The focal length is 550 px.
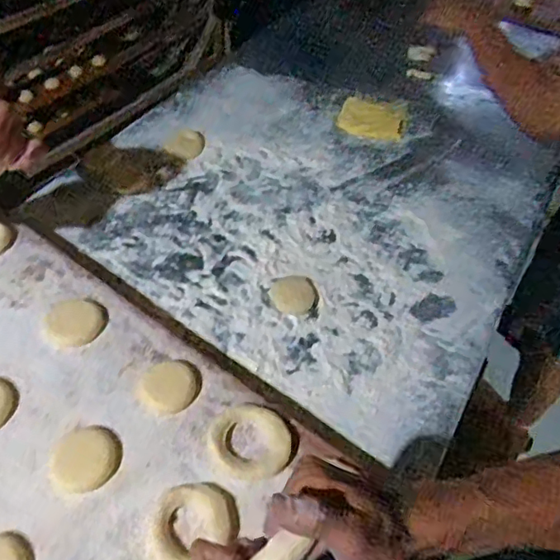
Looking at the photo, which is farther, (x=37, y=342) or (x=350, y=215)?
(x=350, y=215)

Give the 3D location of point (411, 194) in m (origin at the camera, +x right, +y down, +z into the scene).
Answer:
(0.196, -0.129, 0.823)

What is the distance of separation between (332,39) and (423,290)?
56.5 centimetres

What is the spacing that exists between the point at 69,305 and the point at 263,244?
261mm

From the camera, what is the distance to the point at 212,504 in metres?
0.496

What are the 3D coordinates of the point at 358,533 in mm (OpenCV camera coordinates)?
(46, 150, 348)

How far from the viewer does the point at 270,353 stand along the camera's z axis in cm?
64.4

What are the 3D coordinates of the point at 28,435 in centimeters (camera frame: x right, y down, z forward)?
(-23.9, 14.6, 52.5)

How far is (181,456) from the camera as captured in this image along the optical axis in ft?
1.738

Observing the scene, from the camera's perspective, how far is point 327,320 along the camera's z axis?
68.1 cm

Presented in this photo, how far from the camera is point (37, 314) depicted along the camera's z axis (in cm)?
61.0

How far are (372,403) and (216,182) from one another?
1.303ft

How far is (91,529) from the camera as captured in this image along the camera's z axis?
48.4cm

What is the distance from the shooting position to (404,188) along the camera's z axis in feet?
2.711

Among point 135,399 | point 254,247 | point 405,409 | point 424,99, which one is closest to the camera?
point 135,399

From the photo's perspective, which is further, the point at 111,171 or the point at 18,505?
the point at 111,171

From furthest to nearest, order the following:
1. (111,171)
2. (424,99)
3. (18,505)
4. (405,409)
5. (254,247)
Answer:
(424,99) → (111,171) → (254,247) → (405,409) → (18,505)

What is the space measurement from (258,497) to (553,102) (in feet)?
2.104

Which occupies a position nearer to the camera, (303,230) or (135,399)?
(135,399)

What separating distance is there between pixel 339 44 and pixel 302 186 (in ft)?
1.244

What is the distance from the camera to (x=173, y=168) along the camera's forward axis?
0.829 meters

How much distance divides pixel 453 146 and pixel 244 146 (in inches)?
13.48

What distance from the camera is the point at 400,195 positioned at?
819 millimetres
